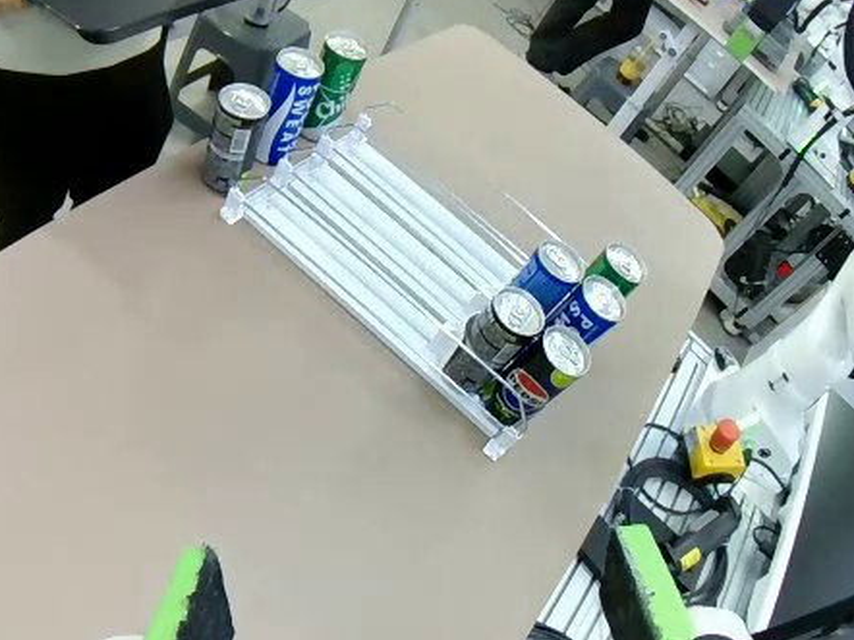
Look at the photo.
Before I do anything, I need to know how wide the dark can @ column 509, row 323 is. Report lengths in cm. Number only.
5.3
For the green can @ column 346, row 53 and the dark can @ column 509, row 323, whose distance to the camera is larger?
green can
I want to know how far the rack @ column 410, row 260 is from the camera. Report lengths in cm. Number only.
76.4
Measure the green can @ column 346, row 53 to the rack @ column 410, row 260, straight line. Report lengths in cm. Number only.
24.3
